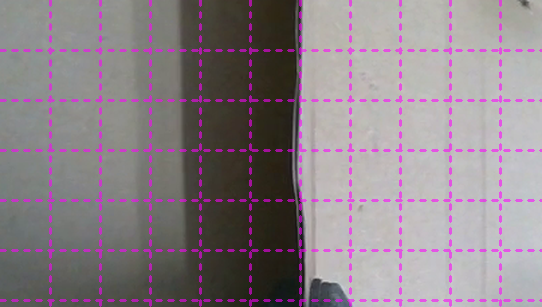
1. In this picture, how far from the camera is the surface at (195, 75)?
13.8 centimetres
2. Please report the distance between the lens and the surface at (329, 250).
16.9 centimetres
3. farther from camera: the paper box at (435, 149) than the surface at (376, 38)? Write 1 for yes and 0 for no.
1
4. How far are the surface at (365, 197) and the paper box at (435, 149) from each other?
5.2 centimetres
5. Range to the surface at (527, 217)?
29.4 centimetres
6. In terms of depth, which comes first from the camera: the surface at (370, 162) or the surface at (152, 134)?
the surface at (152, 134)
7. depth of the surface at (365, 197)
18.4 centimetres
